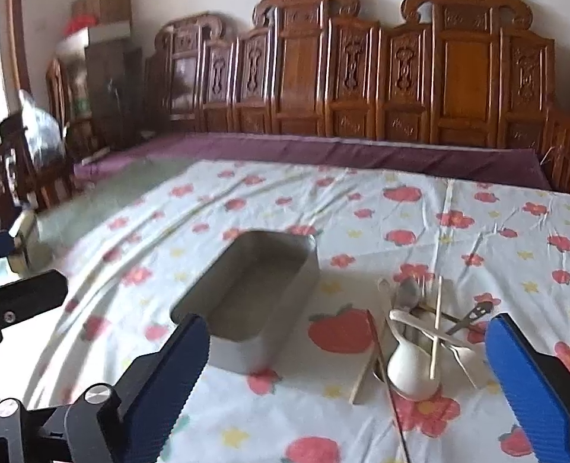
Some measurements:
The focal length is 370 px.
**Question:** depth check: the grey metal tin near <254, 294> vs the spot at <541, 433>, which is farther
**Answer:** The grey metal tin near <254, 294> is the farther one.

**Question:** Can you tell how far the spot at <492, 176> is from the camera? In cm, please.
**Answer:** The camera is 97.6 centimeters from the spot at <492, 176>.

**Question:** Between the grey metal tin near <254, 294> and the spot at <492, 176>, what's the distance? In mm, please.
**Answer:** Close to 861 millimeters.

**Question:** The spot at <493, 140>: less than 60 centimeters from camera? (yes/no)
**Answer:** no

